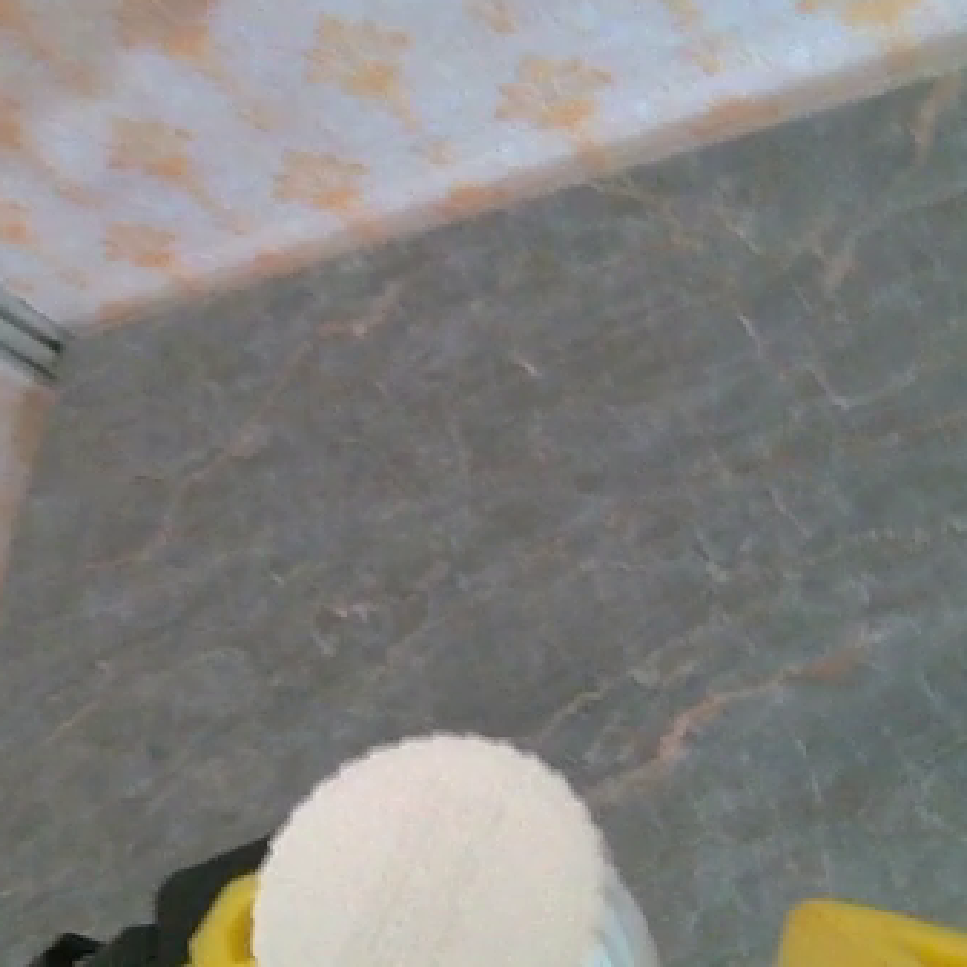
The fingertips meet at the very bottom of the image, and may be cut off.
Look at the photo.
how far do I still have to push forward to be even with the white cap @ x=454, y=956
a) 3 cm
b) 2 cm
b
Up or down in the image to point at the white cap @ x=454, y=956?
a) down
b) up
a
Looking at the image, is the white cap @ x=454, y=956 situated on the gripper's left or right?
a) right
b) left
a
